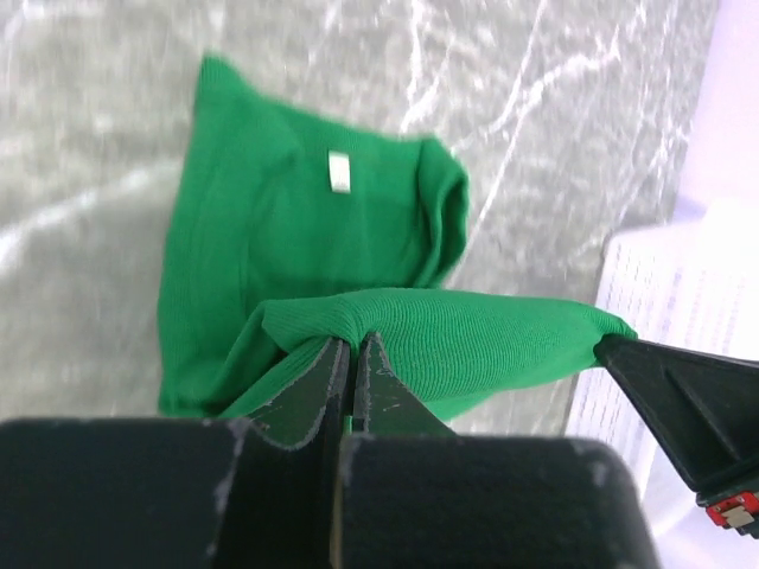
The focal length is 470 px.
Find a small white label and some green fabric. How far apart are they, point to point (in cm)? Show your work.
Small white label: at (338, 160), depth: about 27.0 cm
Green fabric: at (280, 263), depth: about 25.9 cm
Offset across the image: about 6.8 cm
Depth offset = 27.0 - 25.9 = 1.1 cm
Distance = sqrt(offset across the image^2 + depth offset^2) = sqrt(6.8^2 + 1.1^2) = 6.9 cm
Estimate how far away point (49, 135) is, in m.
0.190
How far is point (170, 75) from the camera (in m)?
0.214
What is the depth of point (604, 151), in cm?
48.0
